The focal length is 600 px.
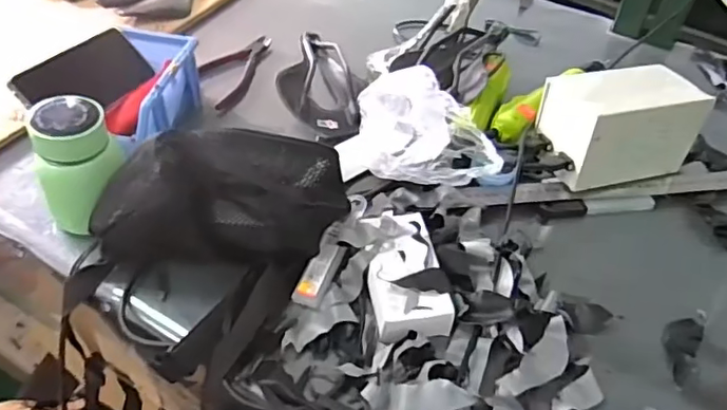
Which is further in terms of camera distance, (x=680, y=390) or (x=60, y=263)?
(x=60, y=263)

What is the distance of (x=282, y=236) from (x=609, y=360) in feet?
1.009

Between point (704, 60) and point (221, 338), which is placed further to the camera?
point (704, 60)

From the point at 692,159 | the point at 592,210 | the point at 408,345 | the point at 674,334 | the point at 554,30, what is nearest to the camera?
the point at 408,345

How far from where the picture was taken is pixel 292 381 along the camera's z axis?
1.585 ft

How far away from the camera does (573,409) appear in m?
0.486

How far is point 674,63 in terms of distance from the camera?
0.882 meters

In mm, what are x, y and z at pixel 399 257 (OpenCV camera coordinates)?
(33, 48, 553)

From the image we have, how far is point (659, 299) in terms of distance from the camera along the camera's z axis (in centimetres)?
58.0

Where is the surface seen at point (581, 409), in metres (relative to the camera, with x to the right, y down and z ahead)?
(0.178, 0.166, 0.486)

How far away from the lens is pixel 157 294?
53.7 centimetres

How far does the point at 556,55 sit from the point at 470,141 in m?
0.357

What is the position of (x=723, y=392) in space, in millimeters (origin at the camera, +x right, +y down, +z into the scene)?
(304, 158, 505)

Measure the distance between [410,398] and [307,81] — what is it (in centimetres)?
41.4

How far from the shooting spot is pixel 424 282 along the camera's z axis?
527 millimetres

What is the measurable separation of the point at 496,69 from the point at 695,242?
29.7 centimetres

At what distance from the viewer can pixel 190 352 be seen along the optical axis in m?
0.493

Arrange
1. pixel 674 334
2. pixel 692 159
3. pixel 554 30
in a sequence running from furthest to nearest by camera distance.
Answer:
1. pixel 554 30
2. pixel 692 159
3. pixel 674 334

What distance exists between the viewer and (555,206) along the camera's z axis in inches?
25.02

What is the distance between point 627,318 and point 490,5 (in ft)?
1.881

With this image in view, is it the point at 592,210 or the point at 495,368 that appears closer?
the point at 495,368

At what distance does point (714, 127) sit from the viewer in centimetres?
82.9

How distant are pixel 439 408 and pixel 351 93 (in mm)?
418
